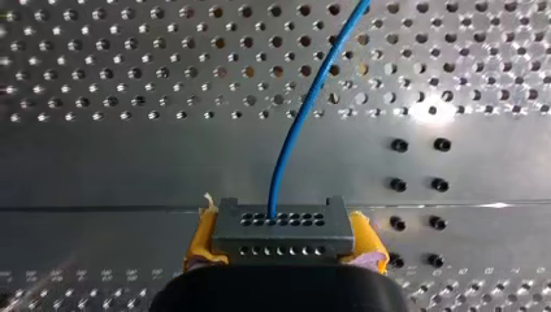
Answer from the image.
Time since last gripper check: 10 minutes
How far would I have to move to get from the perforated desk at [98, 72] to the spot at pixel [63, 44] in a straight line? 1.2in
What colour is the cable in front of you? The cable is blue.
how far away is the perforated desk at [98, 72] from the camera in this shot 10.9in
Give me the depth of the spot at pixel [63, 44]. 10.8in
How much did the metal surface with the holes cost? I can't tell its price from what I see.
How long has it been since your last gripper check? 10 minutes.
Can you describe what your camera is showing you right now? I see a grey metal surface with many rows of small holes along the top and more along the bottom. A dark grey rectangular block with holes in it sits near the lower middle, between orange-yellow pieces, and a blue cable runs upwards from it. On the right there are two columns of small black round parts.
